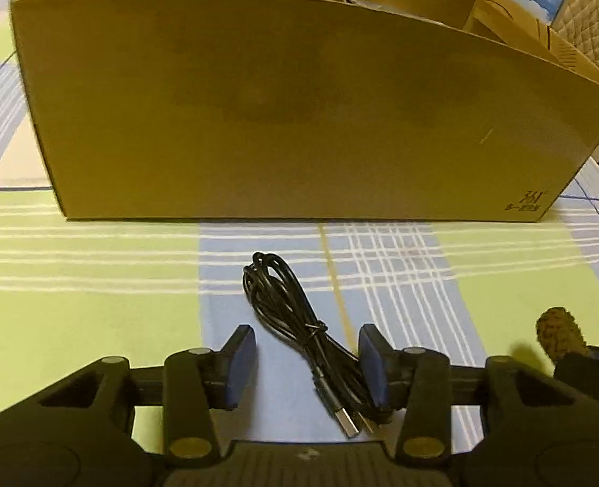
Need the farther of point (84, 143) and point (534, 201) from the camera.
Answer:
point (534, 201)
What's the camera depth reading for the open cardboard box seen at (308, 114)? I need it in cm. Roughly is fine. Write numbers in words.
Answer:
seventeen centimetres
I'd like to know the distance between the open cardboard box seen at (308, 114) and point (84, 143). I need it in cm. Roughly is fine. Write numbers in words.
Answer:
ten centimetres
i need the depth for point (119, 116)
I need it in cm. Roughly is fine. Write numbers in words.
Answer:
fifteen centimetres
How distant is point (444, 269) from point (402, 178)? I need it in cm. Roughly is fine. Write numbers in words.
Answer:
six centimetres
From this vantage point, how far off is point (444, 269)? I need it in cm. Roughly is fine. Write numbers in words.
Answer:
twenty-three centimetres
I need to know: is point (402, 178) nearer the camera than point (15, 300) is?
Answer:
nope
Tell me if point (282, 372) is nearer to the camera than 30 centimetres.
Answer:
yep
